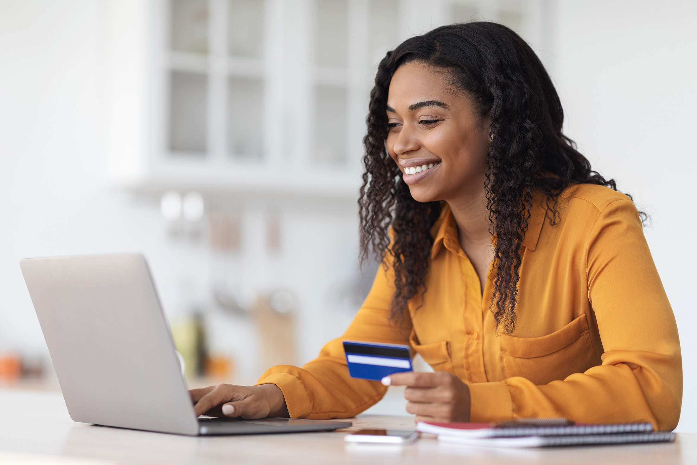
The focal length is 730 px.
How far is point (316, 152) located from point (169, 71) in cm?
68

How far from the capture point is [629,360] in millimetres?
1117

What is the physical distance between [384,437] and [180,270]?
2404mm

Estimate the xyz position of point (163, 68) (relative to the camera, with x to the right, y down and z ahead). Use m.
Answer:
(-0.71, -0.62, 2.79)

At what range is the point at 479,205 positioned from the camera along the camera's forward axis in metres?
1.51

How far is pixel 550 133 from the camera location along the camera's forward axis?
1473 millimetres

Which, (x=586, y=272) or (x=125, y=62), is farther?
(x=125, y=62)

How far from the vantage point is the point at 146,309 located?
36.6 inches

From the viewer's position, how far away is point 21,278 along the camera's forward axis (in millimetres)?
2951

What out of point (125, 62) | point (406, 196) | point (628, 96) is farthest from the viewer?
point (125, 62)

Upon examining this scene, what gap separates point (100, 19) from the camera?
3.08 meters

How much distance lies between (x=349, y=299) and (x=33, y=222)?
1.42m

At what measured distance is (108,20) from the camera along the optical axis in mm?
3057

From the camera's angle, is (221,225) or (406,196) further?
(221,225)

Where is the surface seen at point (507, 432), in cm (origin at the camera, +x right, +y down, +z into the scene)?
(19, 24, 89)

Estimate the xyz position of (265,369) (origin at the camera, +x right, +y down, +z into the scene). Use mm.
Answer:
(-351, 578, 3096)

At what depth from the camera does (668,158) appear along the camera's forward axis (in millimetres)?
2332

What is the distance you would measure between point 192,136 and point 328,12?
796mm

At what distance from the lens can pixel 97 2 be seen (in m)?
3.07

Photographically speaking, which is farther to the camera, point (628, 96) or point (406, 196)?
point (628, 96)

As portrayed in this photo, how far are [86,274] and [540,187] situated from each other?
0.86 meters

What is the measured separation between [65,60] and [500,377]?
2.39 meters

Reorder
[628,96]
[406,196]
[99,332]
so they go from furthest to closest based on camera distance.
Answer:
[628,96] > [406,196] > [99,332]
